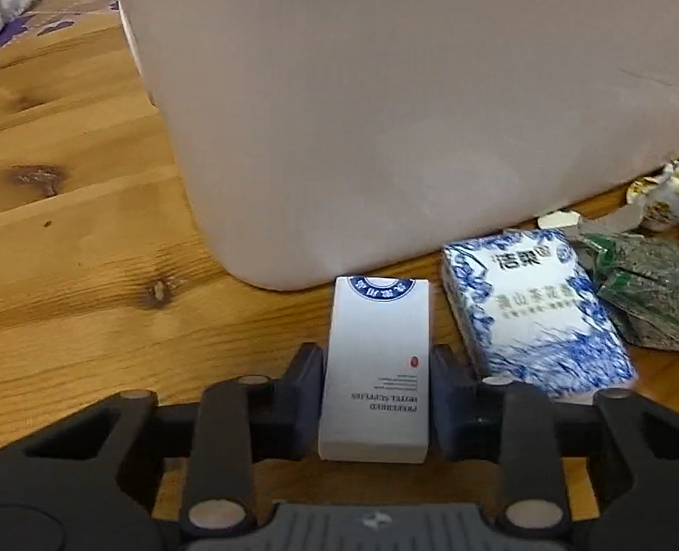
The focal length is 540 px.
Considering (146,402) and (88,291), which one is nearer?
(146,402)

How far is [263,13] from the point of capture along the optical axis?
0.098 metres

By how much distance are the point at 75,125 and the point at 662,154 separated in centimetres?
30.0

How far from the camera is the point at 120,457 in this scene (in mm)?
75

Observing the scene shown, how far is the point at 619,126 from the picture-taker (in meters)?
0.172

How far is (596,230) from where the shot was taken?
0.181 meters

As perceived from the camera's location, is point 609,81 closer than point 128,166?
Yes

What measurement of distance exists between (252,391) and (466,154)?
9.3 cm

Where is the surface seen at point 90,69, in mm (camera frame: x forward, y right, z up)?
(308, -165, 129)

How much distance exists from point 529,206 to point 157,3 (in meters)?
0.147

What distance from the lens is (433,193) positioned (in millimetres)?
164

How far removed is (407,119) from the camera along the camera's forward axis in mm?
134

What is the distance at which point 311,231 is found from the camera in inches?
6.30

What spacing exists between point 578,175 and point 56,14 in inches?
16.92

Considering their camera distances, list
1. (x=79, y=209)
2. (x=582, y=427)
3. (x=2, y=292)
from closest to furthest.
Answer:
(x=582, y=427) < (x=2, y=292) < (x=79, y=209)

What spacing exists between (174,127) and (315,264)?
0.065 metres

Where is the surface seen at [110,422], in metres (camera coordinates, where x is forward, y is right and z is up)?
(0.091, -0.042, -0.028)

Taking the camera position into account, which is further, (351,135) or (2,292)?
(2,292)

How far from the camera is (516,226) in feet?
0.671

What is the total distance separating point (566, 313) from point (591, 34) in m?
0.084

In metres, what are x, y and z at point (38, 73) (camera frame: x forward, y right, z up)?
(0.312, -0.210, 0.132)

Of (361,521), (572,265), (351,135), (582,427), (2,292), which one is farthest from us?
(2,292)

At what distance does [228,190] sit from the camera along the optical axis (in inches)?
5.64
